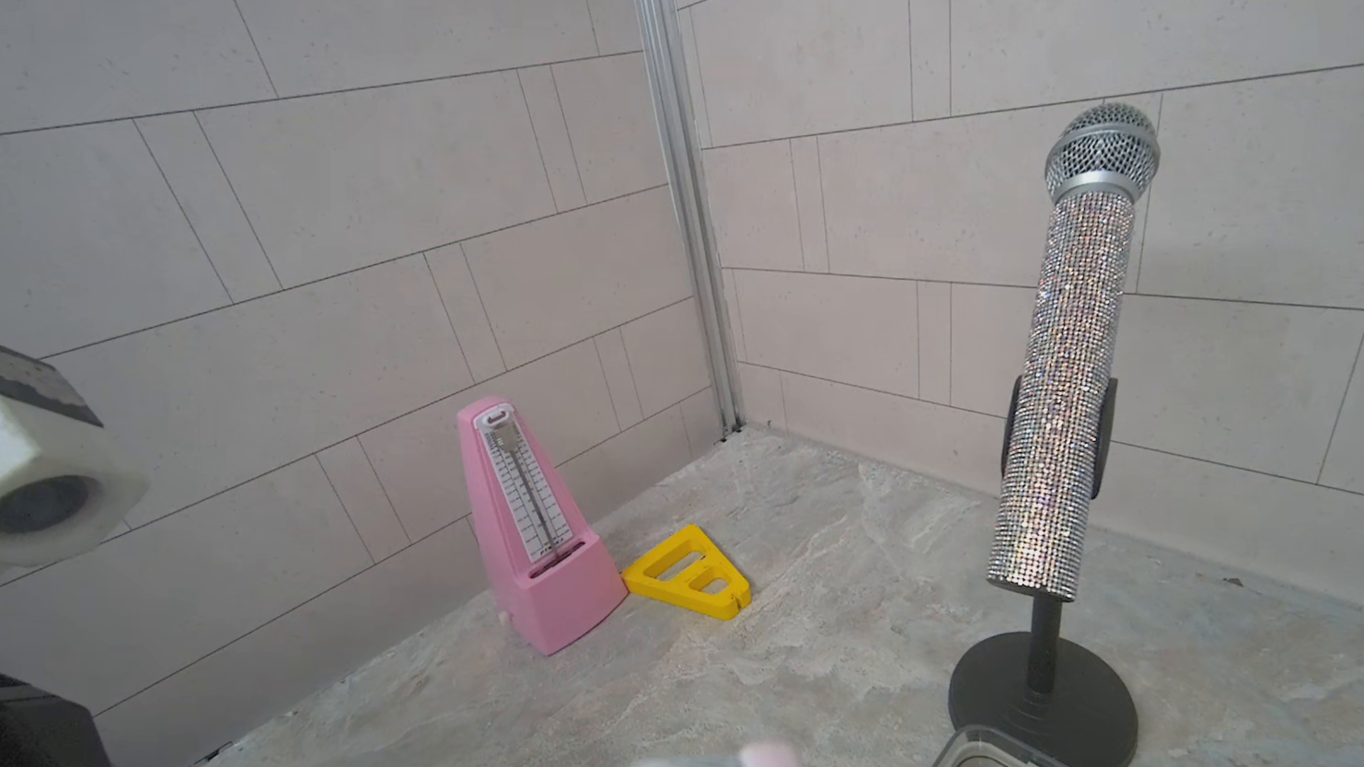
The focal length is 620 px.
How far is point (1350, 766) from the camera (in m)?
0.359
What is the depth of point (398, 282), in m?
0.596
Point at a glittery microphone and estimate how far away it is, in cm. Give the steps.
Position in the image: (1103, 161)
Edge pixels: (1020, 591), (1114, 103)
Size in the image = √((1114 − 1020)² + (591 − 103)²) = 497 px
Real size ≈ 22.1 cm
Depth = focal length × real size / size in the image = 620 × 22.1 / 497 = 27.6 cm
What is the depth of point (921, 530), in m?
0.608
